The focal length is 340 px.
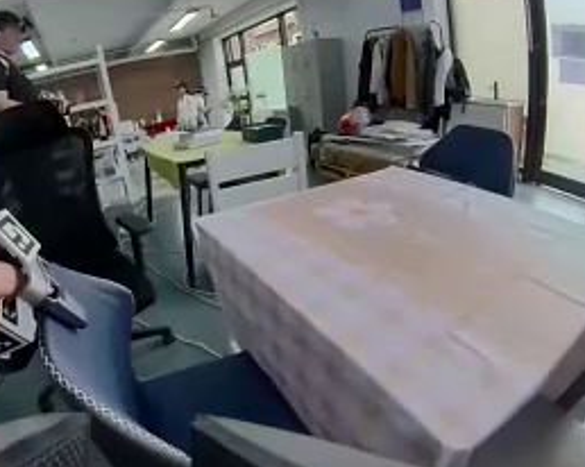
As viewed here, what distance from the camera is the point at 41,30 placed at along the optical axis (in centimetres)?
339.9

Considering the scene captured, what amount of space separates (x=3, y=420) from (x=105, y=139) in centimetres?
320.8

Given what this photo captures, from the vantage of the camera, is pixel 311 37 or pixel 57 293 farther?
pixel 311 37

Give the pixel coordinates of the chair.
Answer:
(205,391)

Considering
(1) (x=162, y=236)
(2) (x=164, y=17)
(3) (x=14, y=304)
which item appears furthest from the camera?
(2) (x=164, y=17)

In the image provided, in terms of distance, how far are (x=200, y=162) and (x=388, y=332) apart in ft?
4.61

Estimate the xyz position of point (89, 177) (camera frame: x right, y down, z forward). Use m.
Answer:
(-0.803, -0.245, 1.223)

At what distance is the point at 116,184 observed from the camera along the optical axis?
3467 millimetres

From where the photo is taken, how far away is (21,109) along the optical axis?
3.276 feet

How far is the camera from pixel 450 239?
69.1 centimetres

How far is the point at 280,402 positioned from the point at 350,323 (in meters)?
0.25

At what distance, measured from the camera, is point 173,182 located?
5.508 ft

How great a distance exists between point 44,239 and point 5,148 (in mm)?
403

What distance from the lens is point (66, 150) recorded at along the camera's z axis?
3.759 ft

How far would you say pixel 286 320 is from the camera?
1.726 ft

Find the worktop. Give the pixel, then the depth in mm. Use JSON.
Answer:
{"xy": [422, 304], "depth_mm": 502}

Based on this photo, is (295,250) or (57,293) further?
(295,250)

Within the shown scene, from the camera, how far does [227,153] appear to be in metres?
1.13

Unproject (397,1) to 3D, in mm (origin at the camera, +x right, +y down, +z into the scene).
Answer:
(1362, -2569, 3778)
